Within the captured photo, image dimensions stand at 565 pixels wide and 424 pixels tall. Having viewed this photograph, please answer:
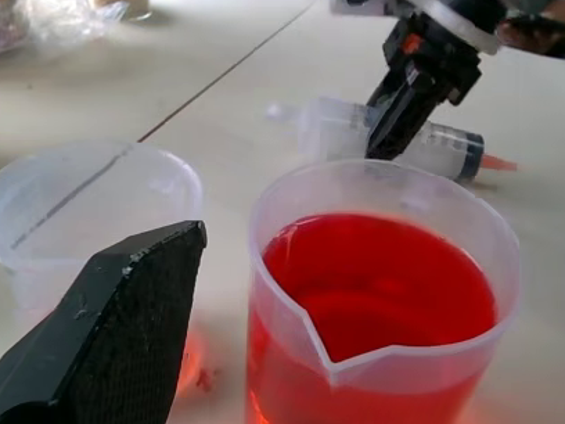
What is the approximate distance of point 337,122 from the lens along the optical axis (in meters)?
0.378

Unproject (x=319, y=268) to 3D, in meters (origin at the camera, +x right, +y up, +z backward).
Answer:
(0.015, -0.023, -0.223)

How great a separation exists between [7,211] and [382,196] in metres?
0.141

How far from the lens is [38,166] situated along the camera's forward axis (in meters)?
0.226

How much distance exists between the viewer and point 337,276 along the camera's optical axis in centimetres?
22.8

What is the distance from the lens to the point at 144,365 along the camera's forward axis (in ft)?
0.251

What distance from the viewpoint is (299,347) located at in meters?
0.158

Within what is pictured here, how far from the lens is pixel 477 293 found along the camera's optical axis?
199 mm

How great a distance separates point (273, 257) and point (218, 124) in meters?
0.241

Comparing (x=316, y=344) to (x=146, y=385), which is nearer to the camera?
(x=146, y=385)

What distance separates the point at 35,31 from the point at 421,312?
16.39 inches

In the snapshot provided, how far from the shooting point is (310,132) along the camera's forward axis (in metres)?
0.397

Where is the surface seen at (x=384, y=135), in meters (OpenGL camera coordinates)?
(0.066, 0.050, -0.352)

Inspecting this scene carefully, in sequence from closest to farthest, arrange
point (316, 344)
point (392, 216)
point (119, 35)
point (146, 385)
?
point (146, 385) → point (316, 344) → point (392, 216) → point (119, 35)

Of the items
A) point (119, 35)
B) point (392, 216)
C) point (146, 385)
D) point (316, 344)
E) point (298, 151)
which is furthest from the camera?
point (119, 35)

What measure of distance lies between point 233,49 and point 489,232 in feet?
1.323

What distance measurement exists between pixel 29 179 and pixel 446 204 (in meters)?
0.162

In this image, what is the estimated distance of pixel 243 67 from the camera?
20.15 inches

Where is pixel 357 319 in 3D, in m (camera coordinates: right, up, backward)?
(0.032, -0.045, -0.232)

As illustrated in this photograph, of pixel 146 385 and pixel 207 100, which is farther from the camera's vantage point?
pixel 207 100

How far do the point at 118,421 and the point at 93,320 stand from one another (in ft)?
0.043

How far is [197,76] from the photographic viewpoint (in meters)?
0.484
